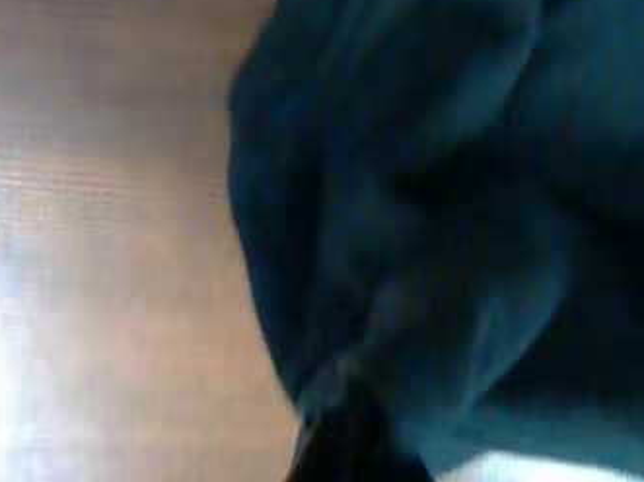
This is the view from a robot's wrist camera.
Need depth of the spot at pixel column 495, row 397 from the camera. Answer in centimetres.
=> That's 19.2cm.
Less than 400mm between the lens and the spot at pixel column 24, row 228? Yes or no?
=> Yes.
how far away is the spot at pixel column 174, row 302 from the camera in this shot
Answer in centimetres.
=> Its depth is about 19.0cm.
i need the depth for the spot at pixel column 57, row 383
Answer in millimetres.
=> Its depth is about 201mm.
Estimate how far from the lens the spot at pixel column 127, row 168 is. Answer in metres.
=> It's roughly 0.172m from the lens.
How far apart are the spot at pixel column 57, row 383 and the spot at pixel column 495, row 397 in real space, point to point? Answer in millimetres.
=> It's about 134mm.
